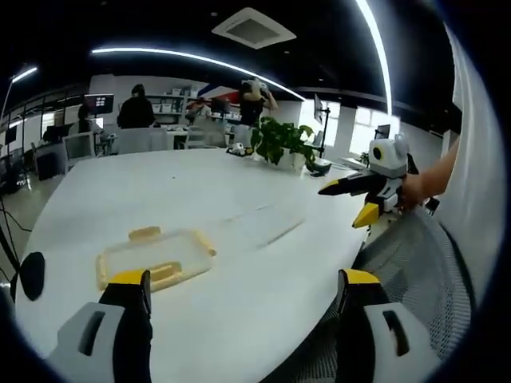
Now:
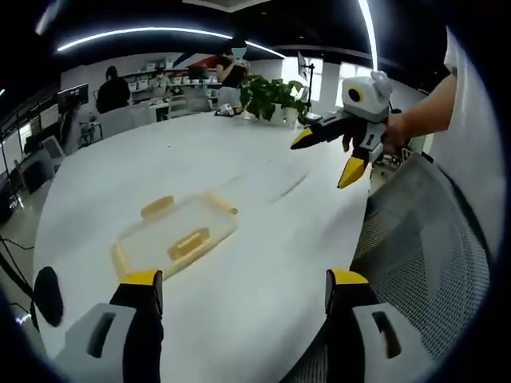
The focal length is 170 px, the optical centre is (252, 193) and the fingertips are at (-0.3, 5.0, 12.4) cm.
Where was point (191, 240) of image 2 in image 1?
[161, 270]
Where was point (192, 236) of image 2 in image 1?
[162, 267]
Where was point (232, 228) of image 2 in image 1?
[206, 268]
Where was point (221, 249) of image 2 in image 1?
[192, 283]
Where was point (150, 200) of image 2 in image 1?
[138, 226]
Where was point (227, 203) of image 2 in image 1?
[208, 244]
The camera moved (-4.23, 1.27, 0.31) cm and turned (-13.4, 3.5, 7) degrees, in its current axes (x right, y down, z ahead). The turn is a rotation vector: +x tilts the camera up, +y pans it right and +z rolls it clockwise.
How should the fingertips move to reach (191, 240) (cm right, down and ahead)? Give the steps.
In image 1: (161, 270)
Lens distortion: too large to triangulate
Depth by eye ≈ 18.3 cm
Right of the camera ≈ -7.1 cm
Down from the camera ≈ 5.5 cm
From the fingertips = (right, down, depth) - fingertips = (-7.1, 5.5, 18.3) - (-0.3, 5.0, 12.4) = (-6.8, 0.5, 5.9) cm
Between the fingers? no
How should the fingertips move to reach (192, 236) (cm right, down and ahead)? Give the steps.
In image 1: (162, 267)
Lens distortion: too large to triangulate
Depth by eye ≈ 18.5 cm
Right of the camera ≈ -7.0 cm
Down from the camera ≈ 5.0 cm
From the fingertips = (right, down, depth) - fingertips = (-7.0, 5.0, 18.5) - (-0.3, 5.0, 12.4) = (-6.7, 0.0, 6.1) cm
Between the fingers? no
